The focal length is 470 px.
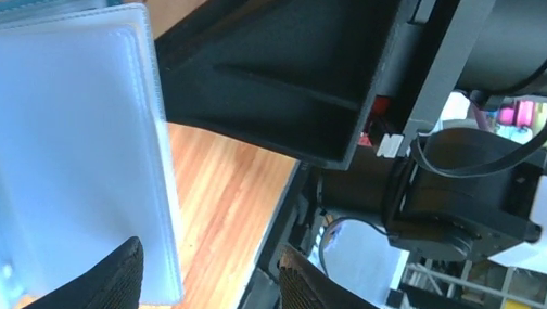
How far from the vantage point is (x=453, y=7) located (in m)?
0.138

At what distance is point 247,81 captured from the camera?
0.525ft

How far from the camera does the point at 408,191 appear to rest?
33.7cm

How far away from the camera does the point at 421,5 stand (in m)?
0.137

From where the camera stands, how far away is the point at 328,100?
0.513ft

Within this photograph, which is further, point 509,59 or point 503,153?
point 503,153

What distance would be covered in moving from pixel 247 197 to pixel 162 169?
184 mm

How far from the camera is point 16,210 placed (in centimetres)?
14.2

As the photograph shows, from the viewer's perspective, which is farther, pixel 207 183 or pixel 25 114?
pixel 207 183

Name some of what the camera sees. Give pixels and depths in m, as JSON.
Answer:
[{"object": "sleeve", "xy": [58, 137], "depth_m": 0.127}]

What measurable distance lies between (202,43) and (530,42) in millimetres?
102

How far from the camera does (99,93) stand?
120 mm

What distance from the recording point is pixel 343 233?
500 mm

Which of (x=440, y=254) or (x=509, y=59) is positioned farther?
(x=440, y=254)

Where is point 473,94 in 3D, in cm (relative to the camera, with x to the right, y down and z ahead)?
(7.4, -2.2, 18.7)

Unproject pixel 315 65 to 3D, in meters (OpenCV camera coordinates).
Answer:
(0.013, -0.029, 0.157)

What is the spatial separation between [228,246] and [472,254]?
16.5 centimetres

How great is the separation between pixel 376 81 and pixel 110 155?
82 mm
